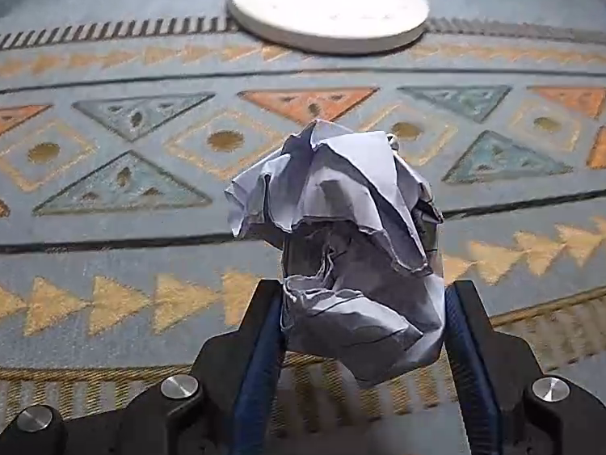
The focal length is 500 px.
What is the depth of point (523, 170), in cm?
26.6
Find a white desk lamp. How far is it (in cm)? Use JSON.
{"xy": [316, 0], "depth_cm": 35.6}
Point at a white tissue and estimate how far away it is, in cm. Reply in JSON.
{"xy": [347, 212], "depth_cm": 10.1}
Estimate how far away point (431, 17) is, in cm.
40.3
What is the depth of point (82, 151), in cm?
22.3
